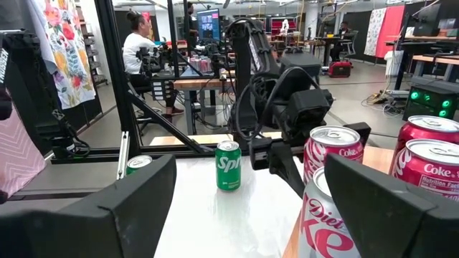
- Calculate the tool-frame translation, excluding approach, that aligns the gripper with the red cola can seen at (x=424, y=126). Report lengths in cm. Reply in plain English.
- Aligning the claw with the red cola can seen at (x=424, y=126) in gripper coordinates takes 22.8 cm to the right and 3.9 cm down.
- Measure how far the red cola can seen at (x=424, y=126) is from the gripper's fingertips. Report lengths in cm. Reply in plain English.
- About 28.7 cm straight-line.
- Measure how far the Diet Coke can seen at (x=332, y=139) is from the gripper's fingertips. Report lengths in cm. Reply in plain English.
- About 19.2 cm straight-line.
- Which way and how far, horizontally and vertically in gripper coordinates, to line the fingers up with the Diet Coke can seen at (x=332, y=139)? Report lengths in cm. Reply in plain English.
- You'd move 10.7 cm to the right and 4.8 cm down.
